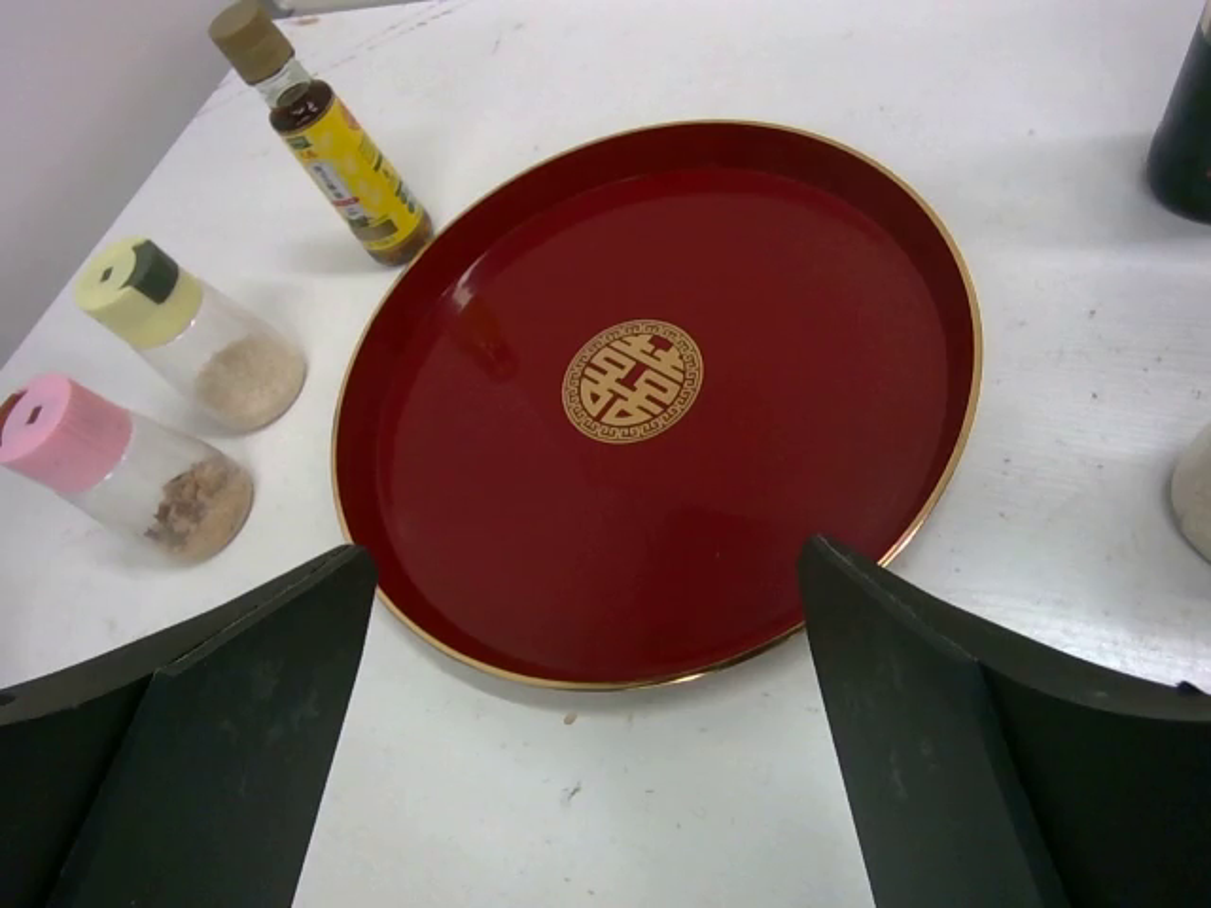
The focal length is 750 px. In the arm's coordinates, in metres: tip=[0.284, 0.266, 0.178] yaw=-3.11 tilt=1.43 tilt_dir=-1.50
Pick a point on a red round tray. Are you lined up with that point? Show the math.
Red round tray: pixel (687, 354)
Where the gripper would land if lowered vertically: (731, 721)
Error right in the image ≈ -0.002 m
Error up in the image ≈ 0.167 m
Image right, in the arm's axes = (cos(yaw), sin(yaw)) = (cos(-3.11), sin(-3.11)) = (-1.000, -0.032)
Image up, in the arm's axes = (-sin(yaw), cos(yaw)) = (0.032, -1.000)
Move = error right × image right + error up × image up = -0.002 × (-1.000, -0.032) + 0.167 × (0.032, -1.000) = (0.007, -0.167) m
New position = tip + move = (0.284, 0.266) + (0.007, -0.167) = (0.291, 0.099) m
Distance to move = √(0.007² + (-0.167)²) = 0.167 m
Lined up (within 0.02 m)? 0.167 ≥ 0.02, so no
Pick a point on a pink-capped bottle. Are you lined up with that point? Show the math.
Pink-capped bottle: pixel (140, 477)
Where the gripper would land if lowered vertically: (731, 721)
Error right in the image ≈ -0.257 m
Error up in the image ≈ 0.118 m
Image right, in the arm's axes = (cos(yaw), sin(yaw)) = (cos(-3.11), sin(-3.11)) = (-1.000, -0.032)
Image up, in the arm's axes = (-sin(yaw), cos(yaw)) = (0.032, -1.000)
Move = error right × image right + error up × image up = -0.257 × (-1.000, -0.032) + 0.118 × (0.032, -1.000) = (0.261, -0.110) m
New position = tip + move = (0.284, 0.266) + (0.261, -0.110) = (0.545, 0.156) m
Distance to move = √(0.261² + (-0.110)²) = 0.283 m
Lined up (within 0.02 m)? 0.283 ≥ 0.02, so no
